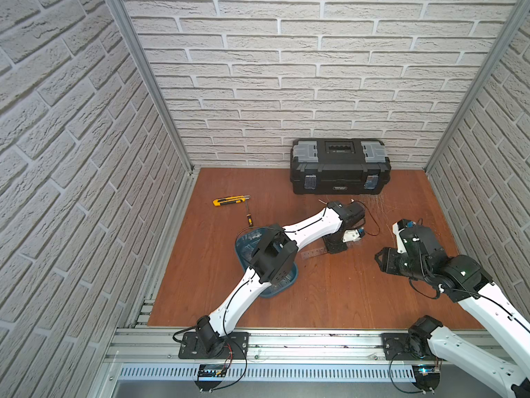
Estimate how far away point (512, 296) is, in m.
0.788
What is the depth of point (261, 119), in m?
1.065
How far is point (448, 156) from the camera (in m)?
1.116
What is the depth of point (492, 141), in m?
0.864
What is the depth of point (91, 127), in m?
0.663
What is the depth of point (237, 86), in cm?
95.2
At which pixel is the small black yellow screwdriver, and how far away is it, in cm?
(250, 221), 102.2 cm
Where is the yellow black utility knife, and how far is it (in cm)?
(232, 199), 111.1 cm
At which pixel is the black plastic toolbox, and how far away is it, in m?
(336, 166), 0.995 m
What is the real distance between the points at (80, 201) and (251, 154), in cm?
69.8
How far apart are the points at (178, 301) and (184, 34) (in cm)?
87.9
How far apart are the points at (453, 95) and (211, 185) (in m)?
1.081
